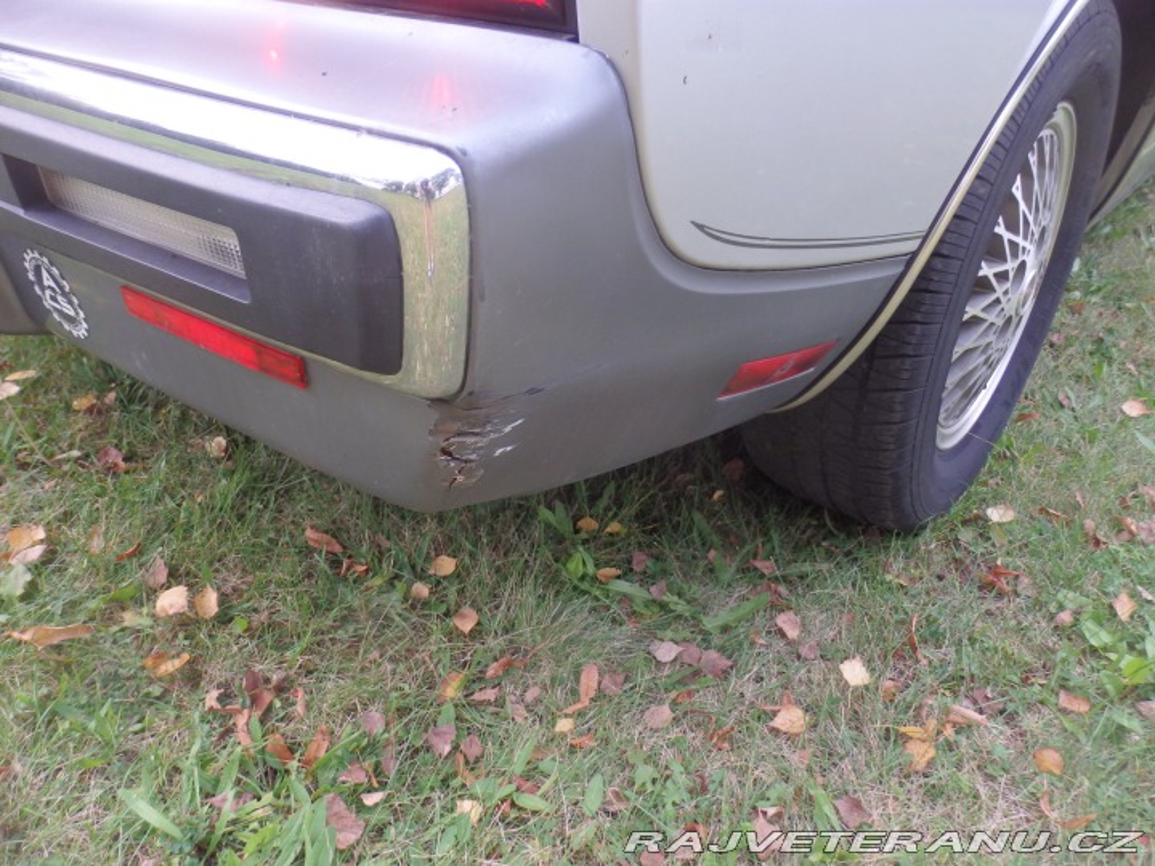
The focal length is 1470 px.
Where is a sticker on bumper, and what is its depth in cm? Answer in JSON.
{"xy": [55, 294], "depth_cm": 123.0}
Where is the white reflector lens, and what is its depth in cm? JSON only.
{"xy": [146, 222], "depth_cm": 105.2}
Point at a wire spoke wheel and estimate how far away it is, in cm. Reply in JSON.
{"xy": [1009, 276], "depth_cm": 146.8}
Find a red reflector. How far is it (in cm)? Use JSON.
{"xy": [217, 339], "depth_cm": 109.8}
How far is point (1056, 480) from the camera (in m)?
1.610
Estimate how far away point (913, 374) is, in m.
1.315
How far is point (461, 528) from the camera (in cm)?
146.9
